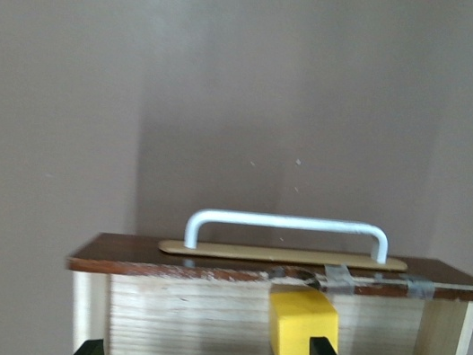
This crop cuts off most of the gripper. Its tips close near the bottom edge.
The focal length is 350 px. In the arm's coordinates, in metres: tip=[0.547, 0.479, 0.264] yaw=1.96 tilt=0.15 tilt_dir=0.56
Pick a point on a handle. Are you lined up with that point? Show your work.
Handle: pixel (205, 216)
Where the gripper would land: (210, 271)
Error right in the picture ≈ -0.004 m
Error up in the picture ≈ 0.030 m
Picture right, in the arm's axes = (cos(yaw), sin(yaw)) = (cos(1.96), sin(1.96)) = (-0.379, 0.925)
Picture up, in the arm's axes = (-sin(yaw), cos(yaw)) = (-0.925, -0.379)
Move = error right * picture right + error up * picture up = -0.004 * (-0.379, 0.925) + 0.030 * (-0.925, -0.379) = (-0.026, -0.015) m
Target = tip + move = (0.547, 0.479) + (-0.026, -0.015) = (0.521, 0.464) m
Distance to move = sqrt((-0.026)^2 + (-0.015)^2) = 0.030 m
Lined up (within 0.02 m)? 0.030 >= 0.02, so no
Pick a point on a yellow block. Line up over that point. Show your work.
Yellow block: pixel (302, 315)
Where the gripper would land: (210, 271)
Error right in the picture ≈ 0.073 m
Error up in the picture ≈ -0.049 m
Picture right, in the arm's axes = (cos(yaw), sin(yaw)) = (cos(1.96), sin(1.96)) = (-0.379, 0.925)
Picture up, in the arm's axes = (-sin(yaw), cos(yaw)) = (-0.925, -0.379)
Move = error right * picture right + error up * picture up = 0.073 * (-0.379, 0.925) + (-0.049) * (-0.925, -0.379) = (0.018, 0.086) m
Target = tip + move = (0.547, 0.479) + (0.018, 0.086) = (0.565, 0.565) m
Distance to move = sqrt(0.018^2 + 0.086^2) = 0.088 m
Lined up before moving (within 0.02 m)? 0.088 >= 0.02, so no
